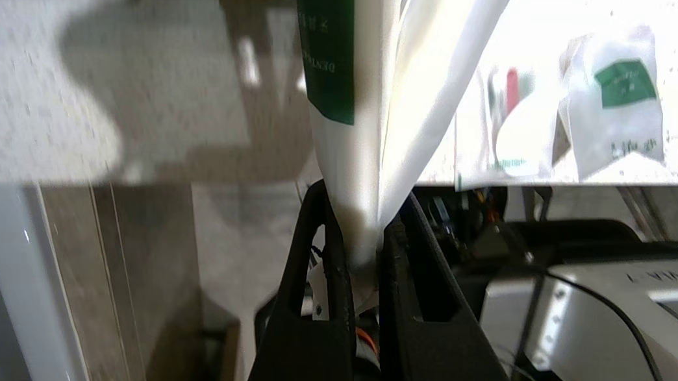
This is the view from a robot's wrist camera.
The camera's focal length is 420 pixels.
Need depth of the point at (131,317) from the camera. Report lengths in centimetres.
67.4
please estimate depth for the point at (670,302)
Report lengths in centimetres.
42.8
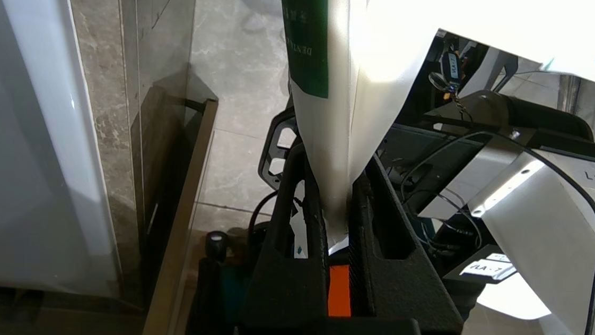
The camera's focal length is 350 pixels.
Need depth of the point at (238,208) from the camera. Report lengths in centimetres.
191.2
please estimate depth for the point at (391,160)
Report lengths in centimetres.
40.7
